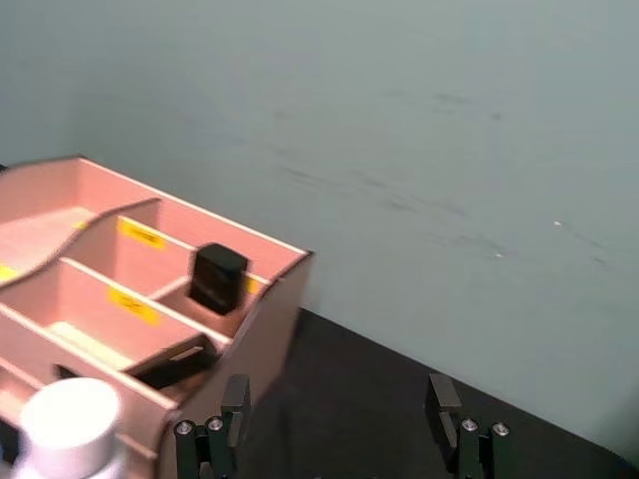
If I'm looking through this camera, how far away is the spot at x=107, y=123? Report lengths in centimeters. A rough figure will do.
62 cm from the camera.
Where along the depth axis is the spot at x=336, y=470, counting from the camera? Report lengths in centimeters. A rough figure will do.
The camera is 35 cm from the spot at x=336, y=470.
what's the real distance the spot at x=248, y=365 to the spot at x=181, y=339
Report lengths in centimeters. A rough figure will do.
Approximately 6 cm.
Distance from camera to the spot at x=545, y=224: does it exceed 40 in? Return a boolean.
false
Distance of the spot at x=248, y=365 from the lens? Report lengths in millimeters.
The spot at x=248, y=365 sits about 337 mm away.
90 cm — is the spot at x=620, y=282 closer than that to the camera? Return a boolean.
true
